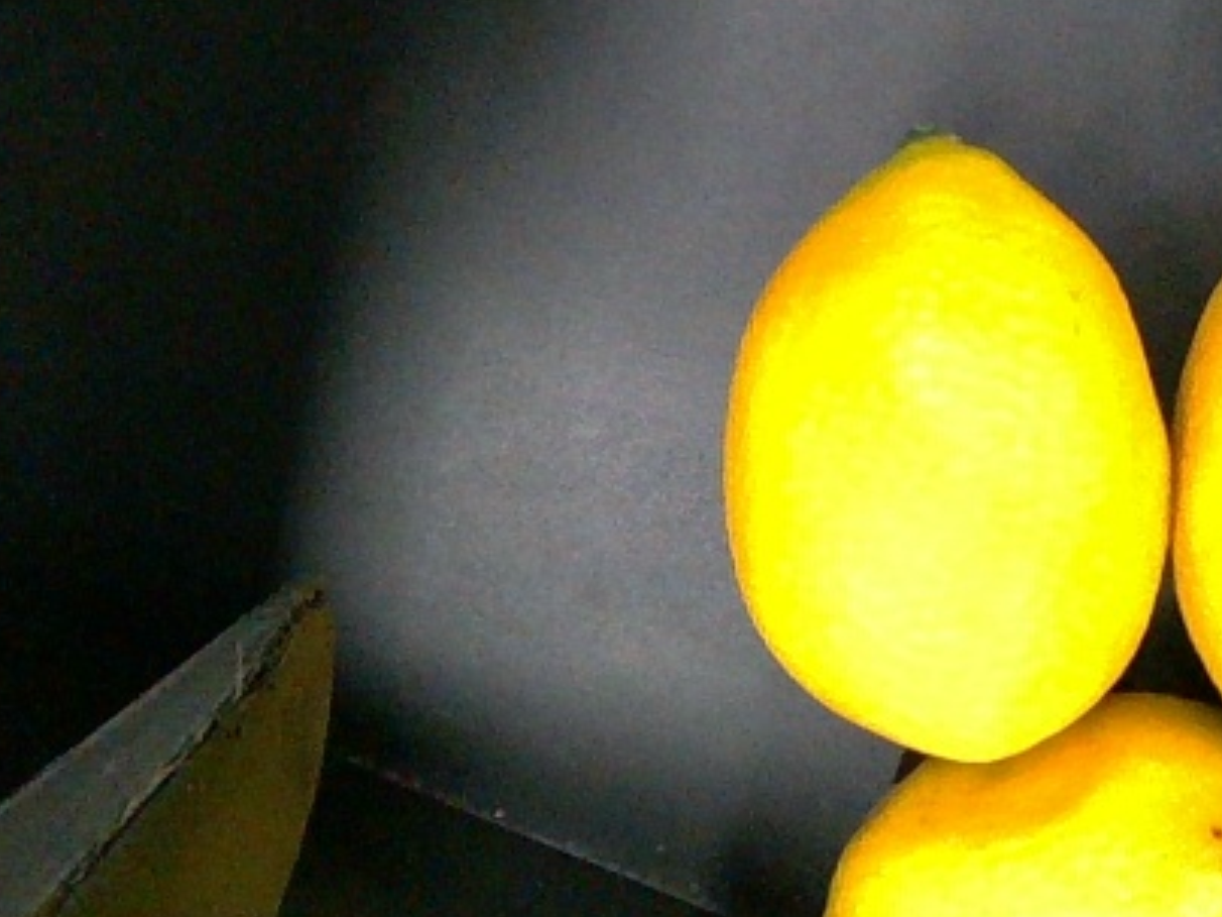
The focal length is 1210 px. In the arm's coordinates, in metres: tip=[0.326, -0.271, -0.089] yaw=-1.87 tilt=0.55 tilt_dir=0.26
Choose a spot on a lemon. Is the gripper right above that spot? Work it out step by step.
Lemon: at (945, 422)
Spot straight below the gripper: (916, 520)
Gap right in the image ≈ 0.002 m
Gap up in the image ≈ 0.012 m
Image right, in the arm's axes = (cos(yaw), sin(yaw)) = (cos(-1.87), sin(-1.87)) = (-0.295, -0.956)
Image up, in the arm's axes = (-sin(yaw), cos(yaw)) = (0.956, -0.295)
Move = gap right · image right + gap up · image up = 0.002 · (-0.295, -0.956) + 0.012 · (0.956, -0.295) = (0.011, -0.005) m
Goal = tip + move = (0.326, -0.271) + (0.011, -0.005) = (0.337, -0.276) m
Length of the move = √(0.011² + (-0.005)²) = 0.012 m
Lined up (within 0.02 m)? 0.012 < 0.02, so yes
